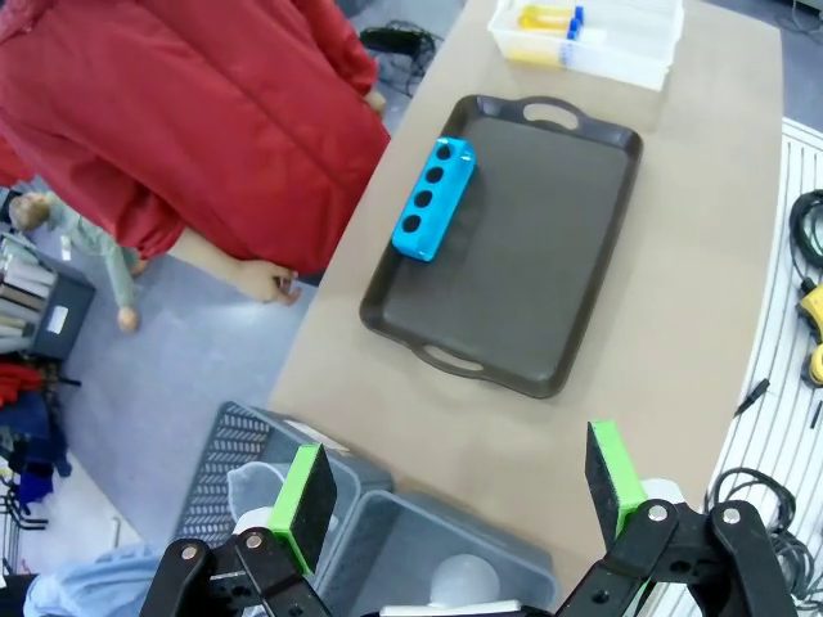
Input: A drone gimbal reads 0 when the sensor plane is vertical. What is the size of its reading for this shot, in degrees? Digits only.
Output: 66
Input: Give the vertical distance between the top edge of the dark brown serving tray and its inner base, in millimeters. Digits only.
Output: 25
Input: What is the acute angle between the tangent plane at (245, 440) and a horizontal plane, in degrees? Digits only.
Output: 89
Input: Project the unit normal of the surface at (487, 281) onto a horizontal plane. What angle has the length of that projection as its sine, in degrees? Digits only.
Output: 1
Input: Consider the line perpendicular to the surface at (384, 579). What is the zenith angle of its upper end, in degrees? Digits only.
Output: 2
